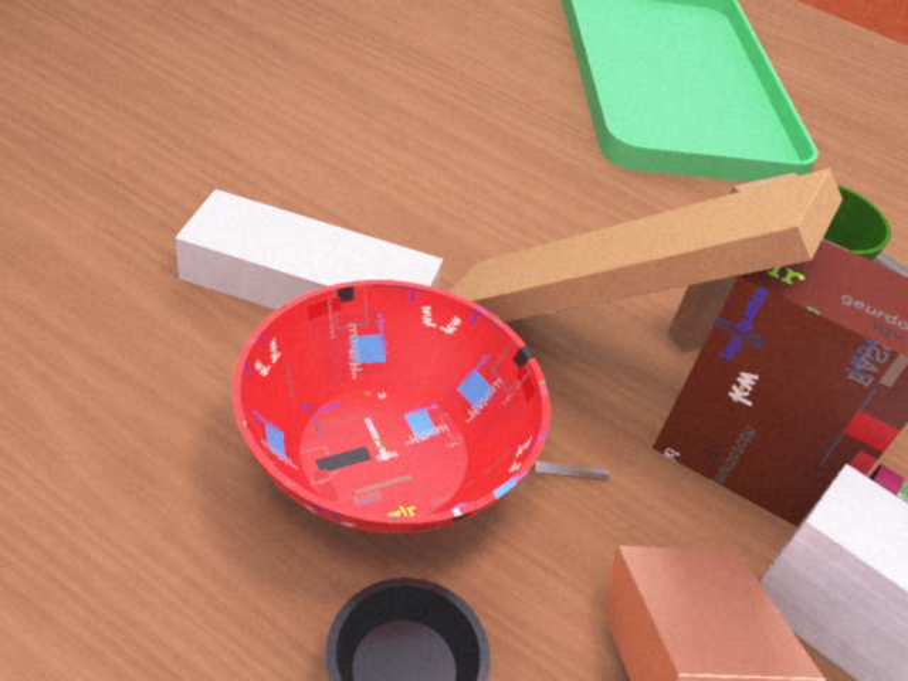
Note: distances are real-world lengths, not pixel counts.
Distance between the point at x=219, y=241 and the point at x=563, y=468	243 mm
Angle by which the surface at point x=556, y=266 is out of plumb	46 deg
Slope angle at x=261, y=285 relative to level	90 deg
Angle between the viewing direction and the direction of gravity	45 deg
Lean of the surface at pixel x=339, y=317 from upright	26 deg
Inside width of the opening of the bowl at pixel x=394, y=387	150 mm
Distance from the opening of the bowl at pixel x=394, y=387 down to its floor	52 mm
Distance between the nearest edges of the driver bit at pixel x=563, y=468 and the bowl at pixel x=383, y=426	29 mm
